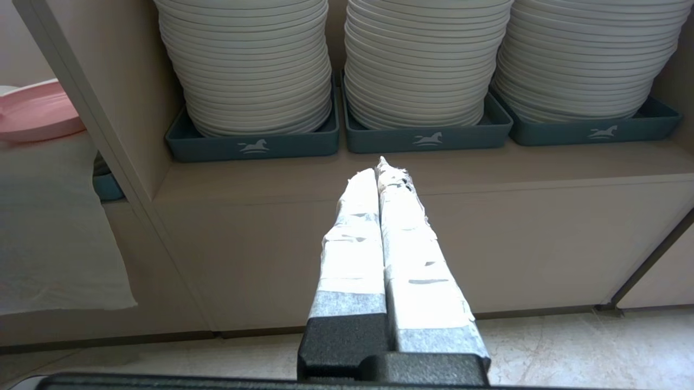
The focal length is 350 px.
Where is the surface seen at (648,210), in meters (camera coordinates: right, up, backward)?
(0.470, -0.024, -0.540)

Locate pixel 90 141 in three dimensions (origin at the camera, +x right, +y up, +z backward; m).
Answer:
(-0.333, 0.069, -0.444)

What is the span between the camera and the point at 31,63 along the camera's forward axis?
671mm

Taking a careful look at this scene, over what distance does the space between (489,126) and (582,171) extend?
0.145 metres

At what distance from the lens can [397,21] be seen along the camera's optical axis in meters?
0.435

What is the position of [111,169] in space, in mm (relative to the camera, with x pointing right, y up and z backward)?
(-295, 32, -427)

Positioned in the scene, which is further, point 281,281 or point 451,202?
point 281,281

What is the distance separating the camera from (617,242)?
0.589 m

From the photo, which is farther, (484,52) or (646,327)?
(646,327)

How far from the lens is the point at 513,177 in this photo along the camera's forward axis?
489 mm

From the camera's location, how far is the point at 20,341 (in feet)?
2.269

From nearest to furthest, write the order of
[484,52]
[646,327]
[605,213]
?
1. [484,52]
2. [605,213]
3. [646,327]

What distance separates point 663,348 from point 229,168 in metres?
0.894

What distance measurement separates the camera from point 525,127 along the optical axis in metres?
0.521

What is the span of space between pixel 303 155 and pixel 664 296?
30.88 inches

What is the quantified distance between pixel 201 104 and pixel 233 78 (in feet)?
0.238

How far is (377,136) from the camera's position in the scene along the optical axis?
1.678 feet

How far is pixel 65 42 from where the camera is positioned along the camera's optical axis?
33.1 centimetres

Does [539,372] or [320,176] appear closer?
[320,176]

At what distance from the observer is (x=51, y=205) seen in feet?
1.447

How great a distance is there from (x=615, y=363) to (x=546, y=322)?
0.435 ft

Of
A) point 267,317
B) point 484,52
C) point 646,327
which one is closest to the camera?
point 484,52

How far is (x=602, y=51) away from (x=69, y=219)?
74.3 centimetres
